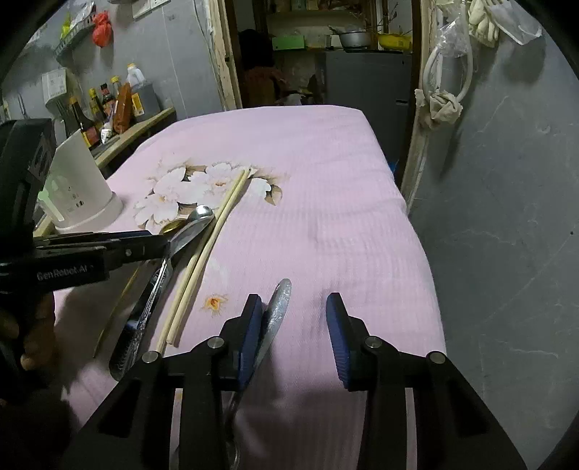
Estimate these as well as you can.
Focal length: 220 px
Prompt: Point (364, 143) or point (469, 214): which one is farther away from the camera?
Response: point (469, 214)

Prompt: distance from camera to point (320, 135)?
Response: Somewhere near 29.6 cm.

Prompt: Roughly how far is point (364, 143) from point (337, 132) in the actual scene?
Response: Somewhere around 5.1 cm.

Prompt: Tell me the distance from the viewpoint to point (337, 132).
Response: Looks like 30.3 cm.

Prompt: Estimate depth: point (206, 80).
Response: Estimated at 58.2 cm.

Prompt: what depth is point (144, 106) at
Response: I'd estimate 55.4 cm.

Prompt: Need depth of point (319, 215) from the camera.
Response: 18.5 cm, roughly.

